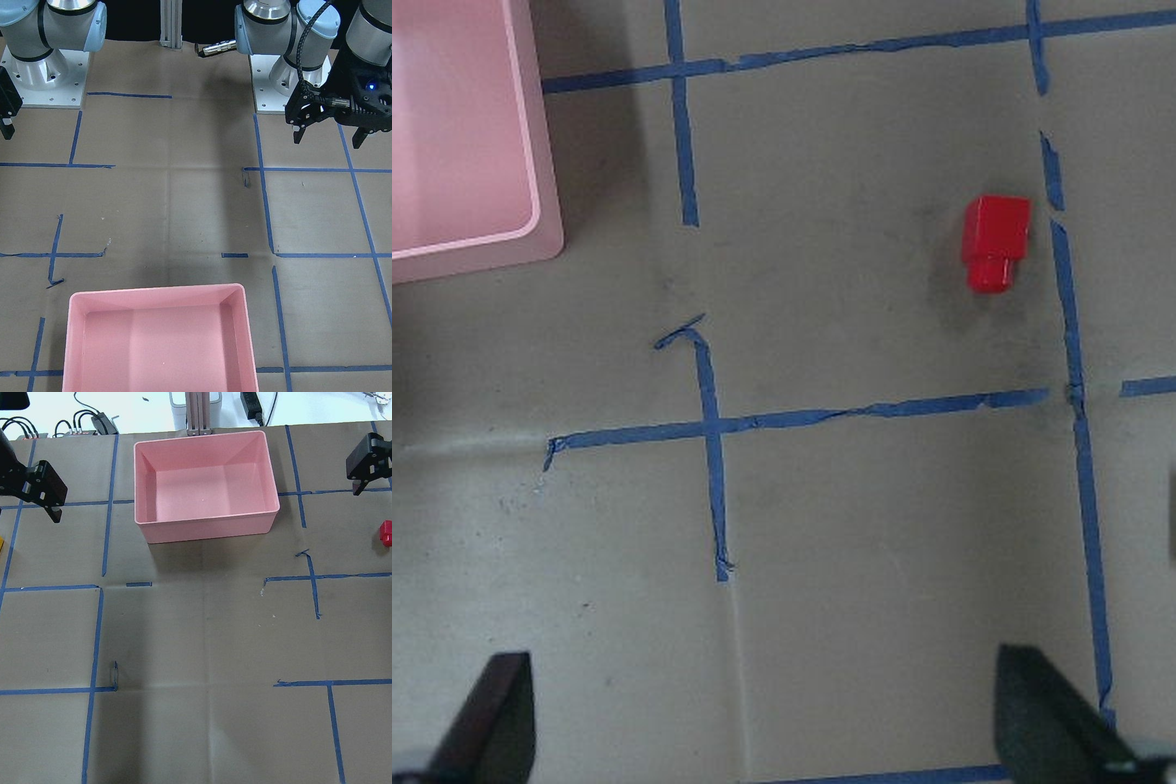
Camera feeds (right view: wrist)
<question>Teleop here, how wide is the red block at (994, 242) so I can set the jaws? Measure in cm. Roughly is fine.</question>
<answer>Approximately 4 cm.</answer>
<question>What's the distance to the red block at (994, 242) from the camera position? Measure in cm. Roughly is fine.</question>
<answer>46 cm from the camera.</answer>
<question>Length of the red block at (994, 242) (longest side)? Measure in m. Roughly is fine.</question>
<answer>Around 0.06 m long.</answer>
